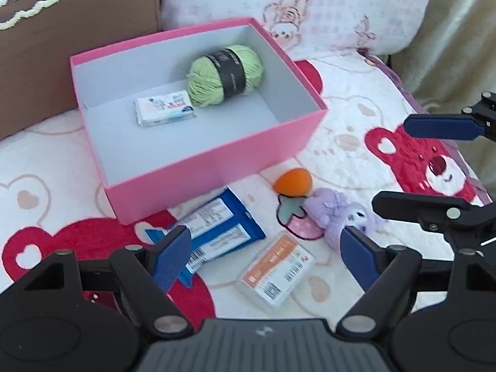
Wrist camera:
In physical terms, which is narrower: the orange egg-shaped toy at (294, 181) or the pink box at (212, 158)?
Answer: the orange egg-shaped toy
If the robot picked up the small purple plush at (340, 216), which horizontal direction would it need to carry it to reach the green yarn ball at (224, 74)?
Answer: left
In the photo, is the orange egg-shaped toy at (294, 181) right or left of the blue snack packet at (212, 229)?
Answer: right
